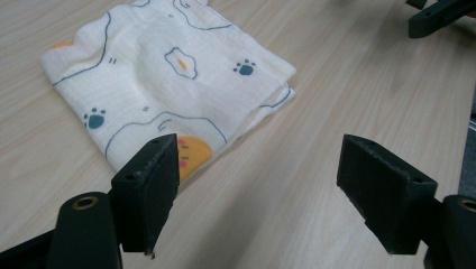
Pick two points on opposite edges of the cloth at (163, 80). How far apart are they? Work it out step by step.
Physical span ≈ 14.4 cm
Edges: (90, 134), (237, 27)
Span in pixels = √((237 - 90)² + (134 - 27)²) = 182 px
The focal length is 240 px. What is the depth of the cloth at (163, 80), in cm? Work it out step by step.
Depth = focal length · physical span / span in pixels = 240 · 14.4 / 182 = 19.0 cm
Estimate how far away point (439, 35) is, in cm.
27.6
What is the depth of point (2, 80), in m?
0.18
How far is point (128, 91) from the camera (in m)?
0.18
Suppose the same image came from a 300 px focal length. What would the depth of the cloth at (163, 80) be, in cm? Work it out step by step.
Depth = focal length · physical span / span in pixels = 300 · 14.4 / 182 = 23.7 cm
